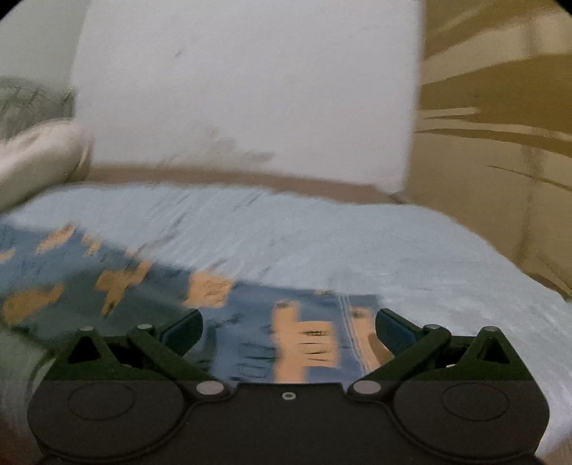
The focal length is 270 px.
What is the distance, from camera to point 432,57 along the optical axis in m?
0.97

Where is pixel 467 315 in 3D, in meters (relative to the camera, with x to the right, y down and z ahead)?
(0.195, 0.076, 0.238)

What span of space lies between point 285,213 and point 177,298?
321mm

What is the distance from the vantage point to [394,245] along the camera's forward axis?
0.42 meters

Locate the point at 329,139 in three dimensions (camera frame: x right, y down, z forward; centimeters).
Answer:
(21.7, -57.3, 135.6)

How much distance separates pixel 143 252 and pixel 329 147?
49.45 inches

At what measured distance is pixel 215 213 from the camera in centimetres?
47.0

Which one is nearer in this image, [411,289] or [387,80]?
[411,289]

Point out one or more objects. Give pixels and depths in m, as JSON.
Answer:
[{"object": "pants", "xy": [250, 322], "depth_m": 0.196}, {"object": "wooden cabinet", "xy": [501, 142], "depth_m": 0.581}]

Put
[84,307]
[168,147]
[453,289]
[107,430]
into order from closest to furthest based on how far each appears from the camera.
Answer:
1. [107,430]
2. [84,307]
3. [453,289]
4. [168,147]

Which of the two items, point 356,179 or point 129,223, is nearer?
point 129,223

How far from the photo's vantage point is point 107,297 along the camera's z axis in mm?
194

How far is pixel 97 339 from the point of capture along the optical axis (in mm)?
68

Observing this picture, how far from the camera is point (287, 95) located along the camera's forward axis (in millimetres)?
1277

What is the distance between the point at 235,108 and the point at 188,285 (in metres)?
1.36

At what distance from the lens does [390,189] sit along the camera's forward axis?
142.5 centimetres

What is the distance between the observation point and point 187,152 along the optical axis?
4.671ft

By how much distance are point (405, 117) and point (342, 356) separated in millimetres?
1488
